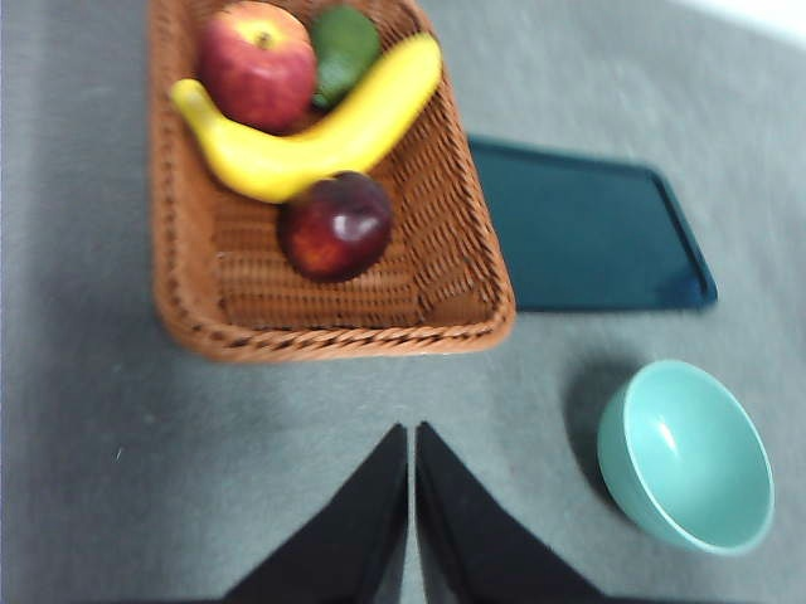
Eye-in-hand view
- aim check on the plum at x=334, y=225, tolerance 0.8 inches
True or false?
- False
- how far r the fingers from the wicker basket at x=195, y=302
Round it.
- 18 centimetres
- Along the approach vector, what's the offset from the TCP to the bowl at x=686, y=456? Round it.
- 25 centimetres
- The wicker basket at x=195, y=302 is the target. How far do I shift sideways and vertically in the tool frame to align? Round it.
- 10 centimetres to the left; 2 centimetres down
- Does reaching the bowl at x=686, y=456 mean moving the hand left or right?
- Right
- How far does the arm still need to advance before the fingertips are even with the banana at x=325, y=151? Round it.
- 25 centimetres
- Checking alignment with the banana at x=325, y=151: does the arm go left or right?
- Left
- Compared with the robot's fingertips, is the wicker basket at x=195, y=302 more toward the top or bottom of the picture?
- Top
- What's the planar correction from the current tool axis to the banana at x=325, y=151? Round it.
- 5 centimetres to the left; 4 centimetres up
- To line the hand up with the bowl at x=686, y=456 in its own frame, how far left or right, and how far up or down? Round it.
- 20 centimetres to the right; 18 centimetres down
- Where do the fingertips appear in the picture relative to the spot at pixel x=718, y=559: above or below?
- Above
